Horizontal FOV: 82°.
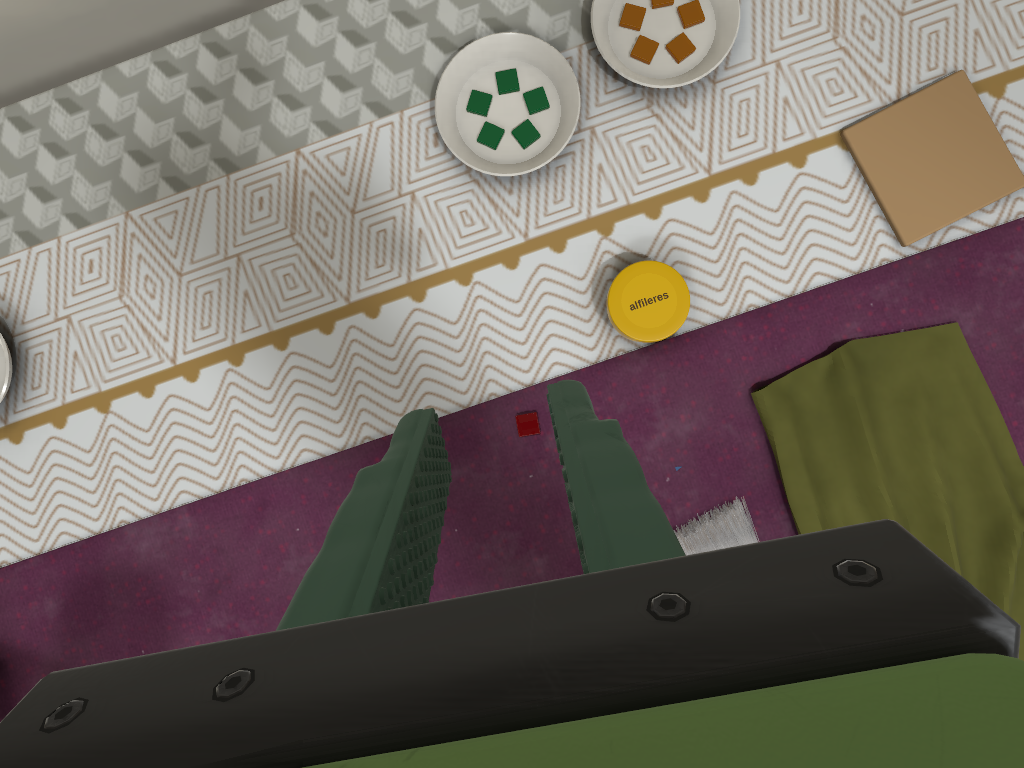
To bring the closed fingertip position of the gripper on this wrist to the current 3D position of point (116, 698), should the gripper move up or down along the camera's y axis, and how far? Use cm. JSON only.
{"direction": "down", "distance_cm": 2.3}

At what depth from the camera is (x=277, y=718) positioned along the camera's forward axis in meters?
0.06

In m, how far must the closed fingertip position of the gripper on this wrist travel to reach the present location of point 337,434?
0.26

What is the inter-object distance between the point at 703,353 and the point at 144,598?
0.43 metres

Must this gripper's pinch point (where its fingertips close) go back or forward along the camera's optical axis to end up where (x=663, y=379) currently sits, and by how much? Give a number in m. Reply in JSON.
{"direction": "forward", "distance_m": 0.218}

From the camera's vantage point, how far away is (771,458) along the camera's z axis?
39.8 cm

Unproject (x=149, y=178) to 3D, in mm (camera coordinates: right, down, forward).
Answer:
(-266, -151, 431)

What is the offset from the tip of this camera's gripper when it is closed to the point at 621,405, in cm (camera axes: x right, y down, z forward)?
(8.0, 0.0, 21.9)

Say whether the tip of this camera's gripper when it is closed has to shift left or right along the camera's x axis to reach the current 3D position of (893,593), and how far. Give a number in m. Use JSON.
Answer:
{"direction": "right", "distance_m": 0.044}

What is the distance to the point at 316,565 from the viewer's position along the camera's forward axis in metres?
0.11

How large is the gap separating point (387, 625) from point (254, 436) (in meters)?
0.39

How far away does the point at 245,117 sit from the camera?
0.43 metres

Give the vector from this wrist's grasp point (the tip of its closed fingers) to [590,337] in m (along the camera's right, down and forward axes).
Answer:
(0.059, -0.047, 0.225)

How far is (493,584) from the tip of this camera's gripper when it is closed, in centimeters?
25.4

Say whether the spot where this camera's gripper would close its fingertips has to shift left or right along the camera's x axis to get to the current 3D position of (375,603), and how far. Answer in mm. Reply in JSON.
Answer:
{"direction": "left", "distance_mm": 18}

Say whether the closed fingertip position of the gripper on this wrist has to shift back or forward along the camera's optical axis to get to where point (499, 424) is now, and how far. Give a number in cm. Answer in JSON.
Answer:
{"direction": "forward", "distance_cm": 22.4}

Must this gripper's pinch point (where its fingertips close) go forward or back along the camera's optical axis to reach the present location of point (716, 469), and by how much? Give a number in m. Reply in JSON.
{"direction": "forward", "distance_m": 0.215}

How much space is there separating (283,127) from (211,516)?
28.5 centimetres

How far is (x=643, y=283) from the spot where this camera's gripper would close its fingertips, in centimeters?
23.2

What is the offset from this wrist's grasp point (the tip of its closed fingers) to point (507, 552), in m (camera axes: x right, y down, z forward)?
(0.001, 0.102, 0.221)
